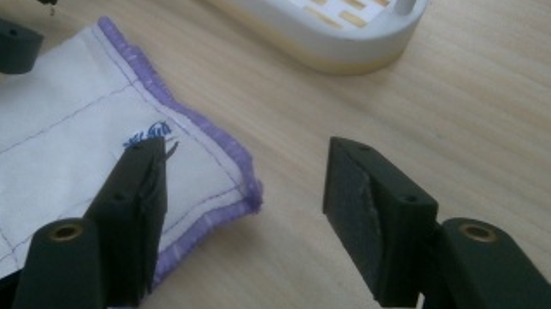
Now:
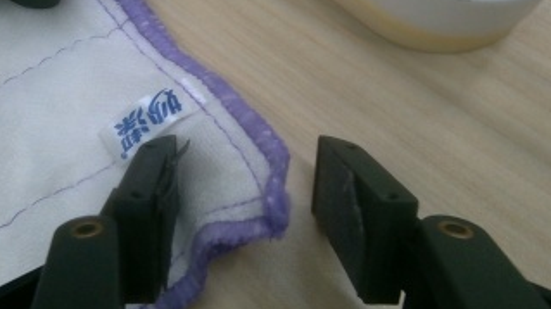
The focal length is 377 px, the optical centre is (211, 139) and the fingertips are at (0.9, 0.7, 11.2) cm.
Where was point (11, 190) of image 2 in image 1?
[56, 200]
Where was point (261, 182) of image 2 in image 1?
[233, 176]
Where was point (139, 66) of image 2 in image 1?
[143, 109]
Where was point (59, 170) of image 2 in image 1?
[88, 184]
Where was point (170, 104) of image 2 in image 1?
[163, 130]
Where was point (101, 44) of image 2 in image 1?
[117, 97]
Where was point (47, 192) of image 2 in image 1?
[80, 200]
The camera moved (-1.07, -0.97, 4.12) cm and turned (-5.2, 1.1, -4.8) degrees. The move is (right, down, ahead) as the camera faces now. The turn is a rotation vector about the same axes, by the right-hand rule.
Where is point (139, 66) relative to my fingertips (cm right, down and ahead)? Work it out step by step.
Match in image 1: (143, 109)
Lens distortion: small
With the camera's turn undone = (143, 109) rotated by (5.2, -1.1, 4.8) degrees = (139, 68)
Shift in y = 68 - 66 = 2 px, too small to triangulate
Depth ≈ 10.7 cm
Right of the camera = (x - centre x) · depth / focal length = (139 - 211) · 10.7 / 377 = -2.0 cm
Down from the camera = (y - centre y) · depth / focal length = (66 - 139) · 10.7 / 377 = -2.1 cm
Offset = (right, down, depth) - fingertips = (-2.0, -2.1, 10.7) - (0.9, 0.7, 11.2) = (-2.9, -2.8, -0.5) cm
Between the fingers? no
